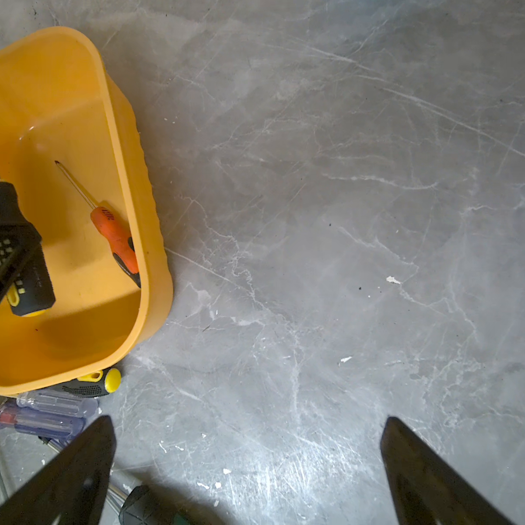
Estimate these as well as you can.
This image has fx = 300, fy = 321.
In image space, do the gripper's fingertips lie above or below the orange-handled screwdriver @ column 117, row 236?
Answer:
below
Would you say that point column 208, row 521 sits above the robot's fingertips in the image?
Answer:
nope
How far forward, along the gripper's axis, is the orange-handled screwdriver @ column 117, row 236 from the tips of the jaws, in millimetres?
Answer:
roughly 174 millimetres
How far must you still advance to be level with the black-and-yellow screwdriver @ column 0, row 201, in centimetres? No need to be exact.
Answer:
roughly 15 centimetres
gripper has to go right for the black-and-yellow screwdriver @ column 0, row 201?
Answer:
nope
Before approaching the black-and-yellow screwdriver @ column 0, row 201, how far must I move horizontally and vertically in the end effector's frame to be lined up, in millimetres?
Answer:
left by 178 millimetres, up by 29 millimetres
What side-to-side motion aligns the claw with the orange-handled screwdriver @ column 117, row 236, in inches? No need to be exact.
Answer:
left by 4 inches
